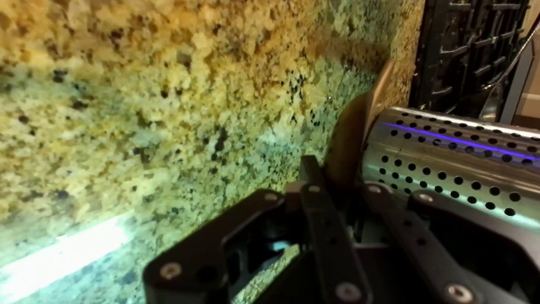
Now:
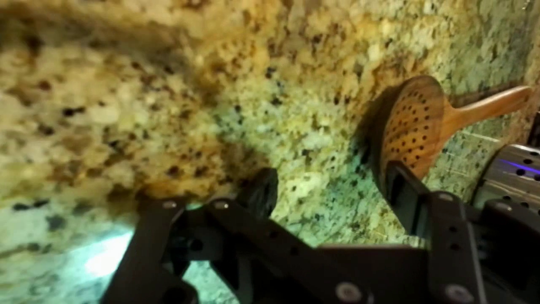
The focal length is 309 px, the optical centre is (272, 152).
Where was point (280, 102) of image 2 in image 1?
[84, 105]
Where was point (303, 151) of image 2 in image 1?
[136, 150]
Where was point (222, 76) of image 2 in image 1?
out of view
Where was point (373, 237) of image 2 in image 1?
hidden
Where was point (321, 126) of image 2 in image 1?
[152, 122]
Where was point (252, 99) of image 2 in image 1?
[43, 107]
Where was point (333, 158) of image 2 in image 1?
[178, 150]
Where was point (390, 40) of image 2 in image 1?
[219, 26]
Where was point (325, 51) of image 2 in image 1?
[132, 45]
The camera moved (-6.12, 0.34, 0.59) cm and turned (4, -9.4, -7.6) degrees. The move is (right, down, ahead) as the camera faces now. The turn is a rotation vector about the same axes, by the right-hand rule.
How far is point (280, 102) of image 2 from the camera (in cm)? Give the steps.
Match in image 1: (84, 105)
Lens distortion: small
Without the rotation = (84, 105) rotated by (-4, 9.4, 7.6) degrees = (155, 111)
Parallax in x = 155 - 280 = -125 px
Pixels from centre = 155 - 272 = -117 px
Depth = (focal length * move right - pixels from centre * move ahead) / parallax = (309 * (-6.12) - (-117) * 0.59) / (-125) = (-1891.08 - (-69.03)) / (-125) = -1822.05 / (-125) = 14.6 cm
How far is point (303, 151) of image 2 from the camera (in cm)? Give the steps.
Match in image 1: (136, 150)
Lens distortion: small
Without the rotation = (136, 150) rotated by (-4, 9.4, 7.6) degrees = (193, 157)
Parallax in x = 193 - 303 = -110 px
Pixels from centre = 193 - 272 = -79 px
Depth = (focal length * move right - pixels from centre * move ahead) / parallax = (309 * (-6.12) - (-79) * 0.59) / (-110) = (-1891.08 - (-46.61)) / (-110) = -1844.47 / (-110) = 16.8 cm
